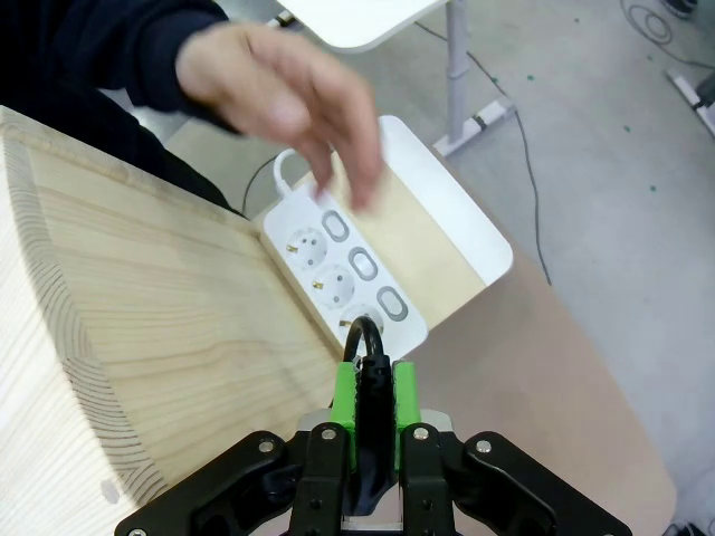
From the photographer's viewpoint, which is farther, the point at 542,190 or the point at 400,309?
the point at 542,190

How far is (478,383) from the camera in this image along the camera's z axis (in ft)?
1.307

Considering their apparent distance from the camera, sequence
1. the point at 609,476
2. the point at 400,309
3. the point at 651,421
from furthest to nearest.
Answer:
the point at 651,421 > the point at 609,476 > the point at 400,309

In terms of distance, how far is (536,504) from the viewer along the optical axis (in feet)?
0.242

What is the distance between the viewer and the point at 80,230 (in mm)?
151

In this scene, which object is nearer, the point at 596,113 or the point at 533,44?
the point at 596,113

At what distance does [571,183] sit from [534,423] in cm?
110.4

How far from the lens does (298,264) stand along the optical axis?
0.359 metres

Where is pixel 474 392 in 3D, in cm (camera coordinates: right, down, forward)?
(12.1, 12.2, 39.9)

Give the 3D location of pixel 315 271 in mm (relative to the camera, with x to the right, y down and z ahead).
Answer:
(-37, -4, 354)

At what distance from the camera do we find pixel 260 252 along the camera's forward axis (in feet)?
1.252

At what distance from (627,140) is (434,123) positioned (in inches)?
28.89

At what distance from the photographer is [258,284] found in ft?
1.046

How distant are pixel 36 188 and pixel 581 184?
4.707ft

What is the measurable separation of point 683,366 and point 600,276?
472 millimetres

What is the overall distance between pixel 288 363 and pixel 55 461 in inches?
6.95

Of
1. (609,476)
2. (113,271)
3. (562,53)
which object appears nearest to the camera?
(113,271)

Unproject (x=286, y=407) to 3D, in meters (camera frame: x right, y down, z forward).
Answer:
(-0.041, 0.076, 0.223)

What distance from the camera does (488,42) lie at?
4.446 feet

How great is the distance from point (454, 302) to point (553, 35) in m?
1.539

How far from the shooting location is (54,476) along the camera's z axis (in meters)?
0.101

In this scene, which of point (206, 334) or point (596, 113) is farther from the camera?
point (596, 113)

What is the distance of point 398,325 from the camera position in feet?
1.086
